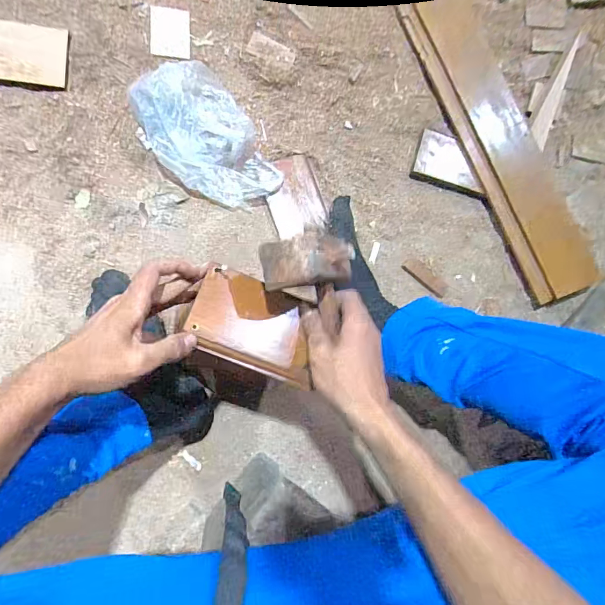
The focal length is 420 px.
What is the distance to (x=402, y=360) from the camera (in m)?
0.534

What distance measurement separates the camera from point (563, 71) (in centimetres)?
70.4

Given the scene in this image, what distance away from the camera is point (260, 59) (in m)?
0.649

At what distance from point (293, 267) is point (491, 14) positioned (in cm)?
68.3

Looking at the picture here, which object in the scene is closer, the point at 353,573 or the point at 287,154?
the point at 353,573

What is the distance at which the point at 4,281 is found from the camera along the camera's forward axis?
22.73 inches

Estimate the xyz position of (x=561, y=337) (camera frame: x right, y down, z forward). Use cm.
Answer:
(27.0, 3.6, 44.1)

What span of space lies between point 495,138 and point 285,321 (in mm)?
500

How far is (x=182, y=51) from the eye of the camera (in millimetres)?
638

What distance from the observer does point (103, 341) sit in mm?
334

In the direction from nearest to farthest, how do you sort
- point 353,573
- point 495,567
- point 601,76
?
point 495,567, point 353,573, point 601,76

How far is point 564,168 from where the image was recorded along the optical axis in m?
0.742

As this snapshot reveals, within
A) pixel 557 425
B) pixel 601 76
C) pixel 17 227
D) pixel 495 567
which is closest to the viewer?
pixel 495 567

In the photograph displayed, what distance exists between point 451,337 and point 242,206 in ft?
1.163

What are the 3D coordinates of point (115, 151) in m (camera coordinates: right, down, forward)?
(-0.283, -0.228, 0.622)

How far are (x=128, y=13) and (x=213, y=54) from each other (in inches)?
5.44

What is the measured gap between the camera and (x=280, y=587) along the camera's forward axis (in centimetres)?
33.9

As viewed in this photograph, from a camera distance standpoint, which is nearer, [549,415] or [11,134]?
[549,415]

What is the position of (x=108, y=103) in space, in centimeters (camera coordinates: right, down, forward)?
(-29.4, -30.2, 62.0)

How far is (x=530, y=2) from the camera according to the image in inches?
29.26

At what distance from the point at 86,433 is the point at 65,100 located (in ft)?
1.621

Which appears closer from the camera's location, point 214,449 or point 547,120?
point 214,449

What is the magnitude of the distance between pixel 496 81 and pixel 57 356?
74.3 cm
